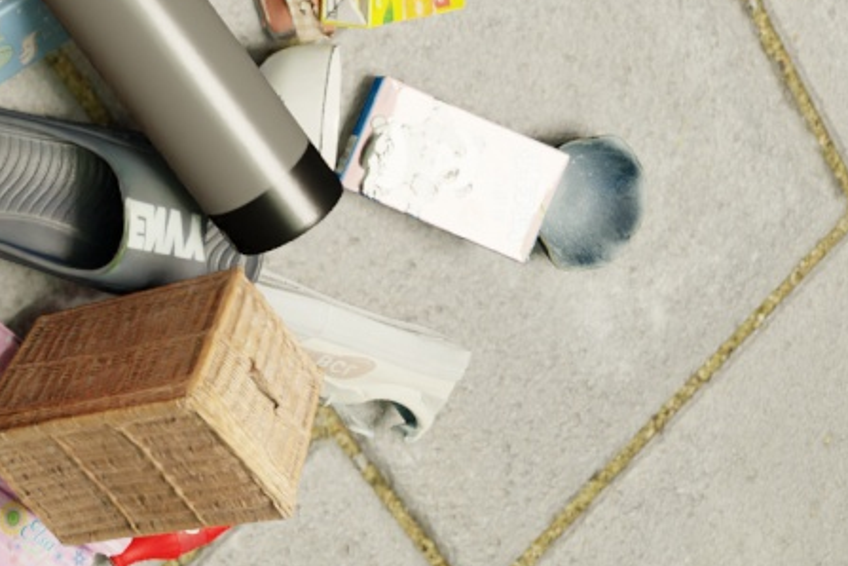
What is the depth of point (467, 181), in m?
1.26
